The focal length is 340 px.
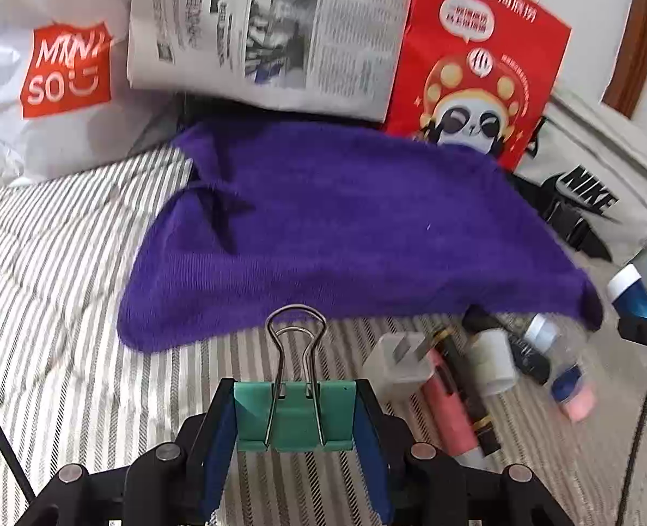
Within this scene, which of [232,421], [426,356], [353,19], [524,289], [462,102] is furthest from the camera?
[462,102]

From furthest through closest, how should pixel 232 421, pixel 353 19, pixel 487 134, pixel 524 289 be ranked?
pixel 487 134, pixel 353 19, pixel 524 289, pixel 232 421

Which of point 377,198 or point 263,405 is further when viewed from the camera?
point 377,198

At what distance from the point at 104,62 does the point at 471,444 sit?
0.348 m

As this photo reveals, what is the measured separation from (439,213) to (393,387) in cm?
20.4

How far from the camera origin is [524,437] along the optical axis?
16.0 centimetres

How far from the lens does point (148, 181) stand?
0.880 ft

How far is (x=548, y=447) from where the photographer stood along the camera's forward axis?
15.6cm

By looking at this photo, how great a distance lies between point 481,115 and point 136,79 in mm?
365

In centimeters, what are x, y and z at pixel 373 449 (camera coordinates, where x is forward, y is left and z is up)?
(7.7, -1.4, -4.8)

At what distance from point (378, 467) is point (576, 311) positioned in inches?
11.31

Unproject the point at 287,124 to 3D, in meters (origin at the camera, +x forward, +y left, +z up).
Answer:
(0.312, 0.033, 0.138)

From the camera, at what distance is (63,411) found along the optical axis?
11.7 centimetres

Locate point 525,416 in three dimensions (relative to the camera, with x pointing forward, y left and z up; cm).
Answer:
(17.1, -13.4, -9.3)

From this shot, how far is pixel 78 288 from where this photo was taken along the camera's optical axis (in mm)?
172

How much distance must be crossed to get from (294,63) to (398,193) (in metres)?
0.160

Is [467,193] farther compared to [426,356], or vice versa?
[467,193]

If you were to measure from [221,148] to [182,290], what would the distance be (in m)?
0.174

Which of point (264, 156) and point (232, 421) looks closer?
point (232, 421)

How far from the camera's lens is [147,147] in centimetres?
30.3

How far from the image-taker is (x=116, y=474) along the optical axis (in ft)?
0.192

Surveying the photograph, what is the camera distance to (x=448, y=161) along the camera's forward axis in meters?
0.362

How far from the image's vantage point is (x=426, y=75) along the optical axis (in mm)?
316
